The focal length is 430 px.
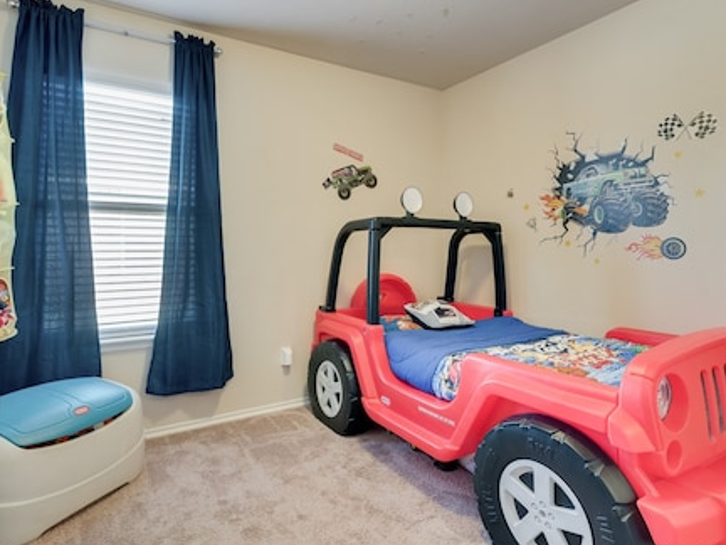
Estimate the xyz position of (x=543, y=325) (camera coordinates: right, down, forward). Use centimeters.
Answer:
(121, 35, 300)

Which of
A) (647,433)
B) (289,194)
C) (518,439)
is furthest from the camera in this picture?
(289,194)

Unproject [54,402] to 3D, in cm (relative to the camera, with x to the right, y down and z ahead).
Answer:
(-133, 56, 184)

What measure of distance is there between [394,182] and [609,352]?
6.62ft

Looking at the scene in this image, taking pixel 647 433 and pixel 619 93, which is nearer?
pixel 647 433

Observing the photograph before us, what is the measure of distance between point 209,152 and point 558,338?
7.47 feet

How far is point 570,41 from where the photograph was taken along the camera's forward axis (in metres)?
2.74

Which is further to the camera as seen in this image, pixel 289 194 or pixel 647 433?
pixel 289 194

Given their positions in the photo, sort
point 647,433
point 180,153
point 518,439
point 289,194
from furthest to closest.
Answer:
point 289,194
point 180,153
point 518,439
point 647,433

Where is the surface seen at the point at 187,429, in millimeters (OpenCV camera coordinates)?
(-1091, 961, 2674)

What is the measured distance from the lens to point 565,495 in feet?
4.88

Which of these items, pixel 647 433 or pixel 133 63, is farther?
pixel 133 63

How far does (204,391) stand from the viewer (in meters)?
2.70

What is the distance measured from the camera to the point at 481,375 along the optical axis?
5.85 ft

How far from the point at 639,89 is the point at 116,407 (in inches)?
125

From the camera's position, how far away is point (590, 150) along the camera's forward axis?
266 centimetres

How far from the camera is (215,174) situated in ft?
8.52

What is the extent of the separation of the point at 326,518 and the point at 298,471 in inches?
15.9

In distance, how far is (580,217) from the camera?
2.74 meters

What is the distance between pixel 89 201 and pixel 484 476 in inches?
94.0

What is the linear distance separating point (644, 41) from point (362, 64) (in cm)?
177

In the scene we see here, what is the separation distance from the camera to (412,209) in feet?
8.81

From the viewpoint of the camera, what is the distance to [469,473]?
2.27 meters
